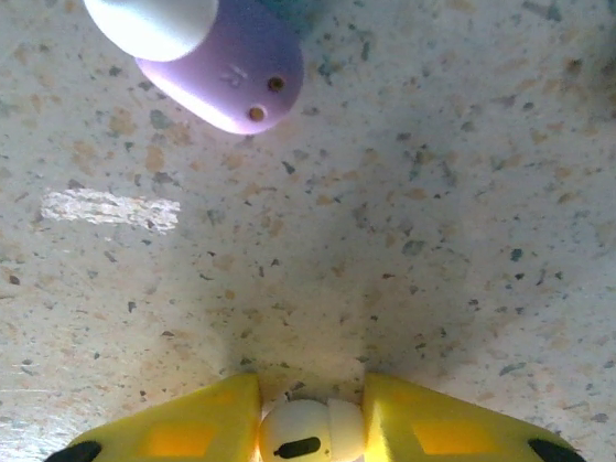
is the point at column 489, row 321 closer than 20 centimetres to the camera Yes
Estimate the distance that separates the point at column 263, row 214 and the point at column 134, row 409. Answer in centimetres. Around 6 centimetres, point to point.
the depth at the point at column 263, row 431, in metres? Somewhere near 0.09 metres.
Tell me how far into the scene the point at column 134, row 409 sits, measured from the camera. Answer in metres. It's 0.10 metres away.
